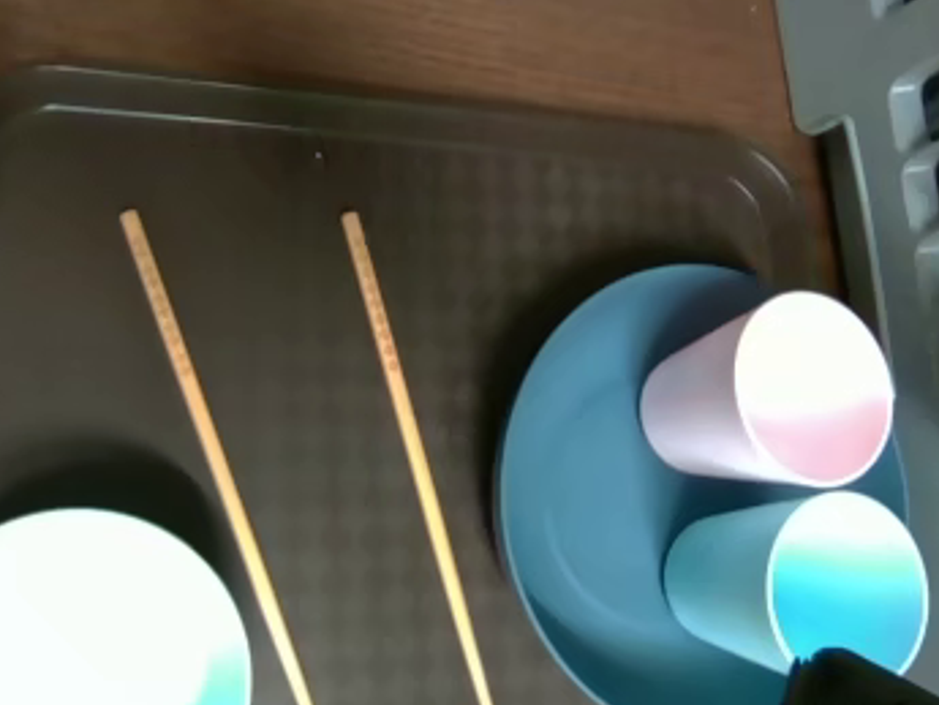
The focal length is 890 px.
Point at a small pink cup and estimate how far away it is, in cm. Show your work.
Pixel: (766, 398)
Opposite edges: (759, 481), (776, 296)
Size in the image = √((776 - 759)² + (481 - 296)²) = 186 px
Physical size ≈ 7.2 cm
Distance from the camera = focal length × physical size / size in the image = 890 × 7.2 / 186 = 34.5 cm
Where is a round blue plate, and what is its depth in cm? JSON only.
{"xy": [597, 504], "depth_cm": 40.1}
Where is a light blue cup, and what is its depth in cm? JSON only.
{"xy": [796, 575], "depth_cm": 37.2}
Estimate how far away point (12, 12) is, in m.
0.367
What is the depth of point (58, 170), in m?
0.359
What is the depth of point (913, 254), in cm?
39.8
